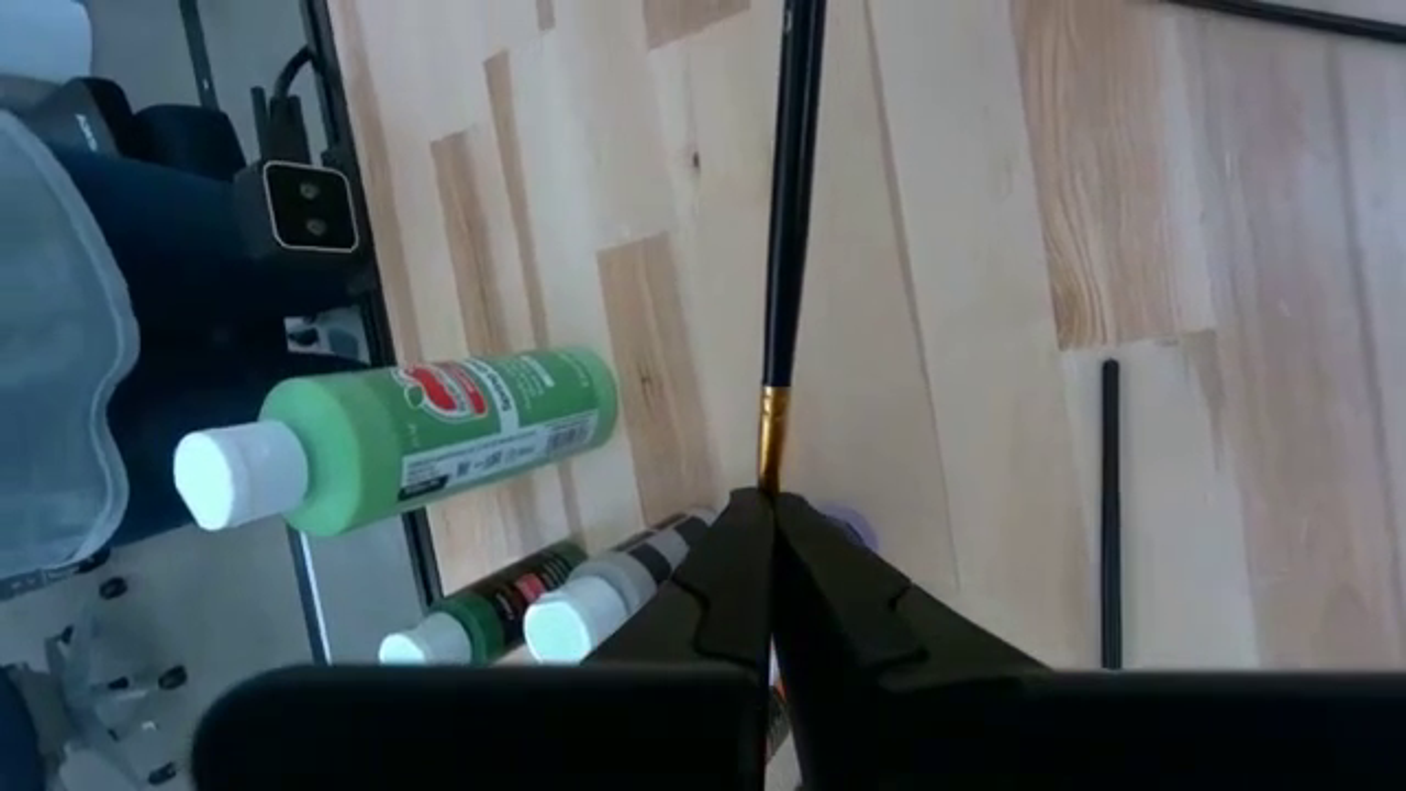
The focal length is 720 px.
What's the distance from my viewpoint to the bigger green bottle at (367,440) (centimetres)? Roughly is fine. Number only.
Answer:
21
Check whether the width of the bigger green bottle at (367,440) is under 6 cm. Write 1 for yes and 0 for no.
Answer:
1
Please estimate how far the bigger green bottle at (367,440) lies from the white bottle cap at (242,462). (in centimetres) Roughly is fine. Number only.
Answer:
3
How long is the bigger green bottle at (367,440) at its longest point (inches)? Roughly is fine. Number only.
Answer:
6
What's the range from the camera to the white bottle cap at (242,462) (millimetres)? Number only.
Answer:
188
